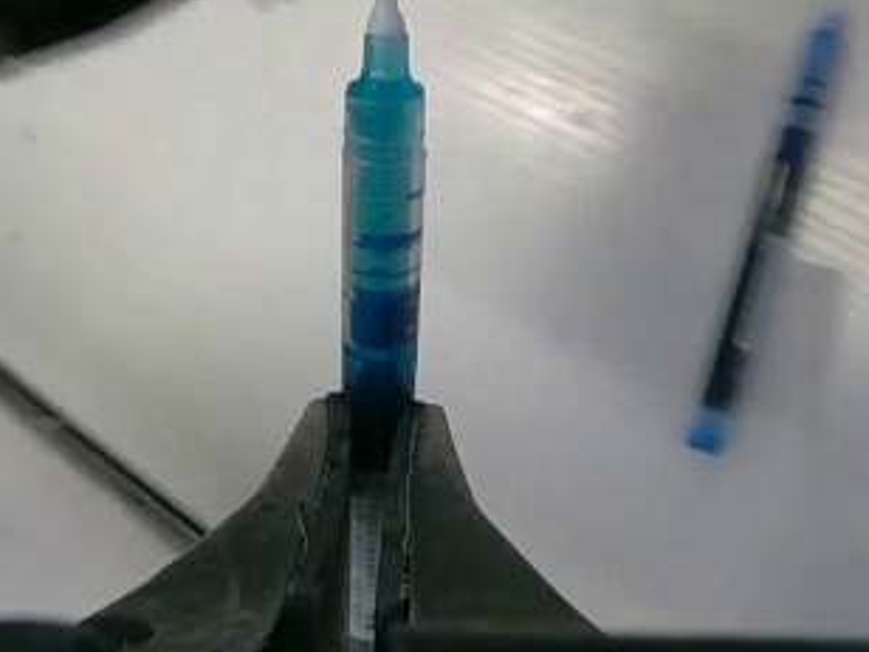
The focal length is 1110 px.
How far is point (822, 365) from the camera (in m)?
0.273
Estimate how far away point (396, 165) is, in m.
0.132
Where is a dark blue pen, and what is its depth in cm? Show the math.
Location: (782, 187)
Opposite edges: (704, 449), (836, 11)
Apparent span = sqrt((836 - 704)**2 + (449 - 11)**2) = 457 px
Actual span ~ 11.6 cm
Distance from the camera = focal length * actual span / apparent span = 1110 * 11.6 / 457 = 28.2 cm
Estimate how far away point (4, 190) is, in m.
0.445
